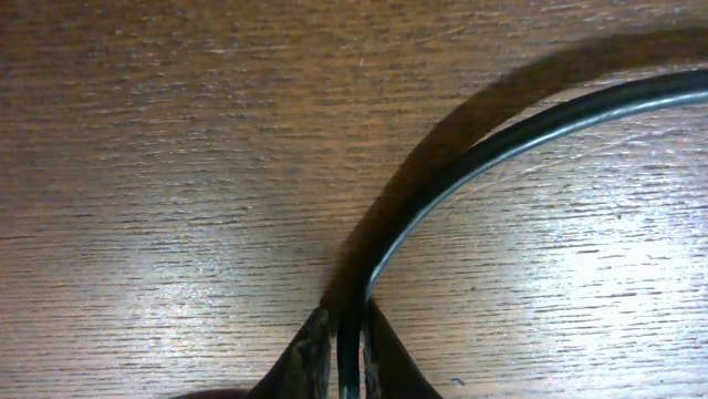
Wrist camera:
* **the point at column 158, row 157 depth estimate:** 0.080 m
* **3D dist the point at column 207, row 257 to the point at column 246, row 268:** 0.010 m
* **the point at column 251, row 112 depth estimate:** 0.074 m
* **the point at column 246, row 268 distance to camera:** 0.092 m
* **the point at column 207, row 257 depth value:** 0.091 m
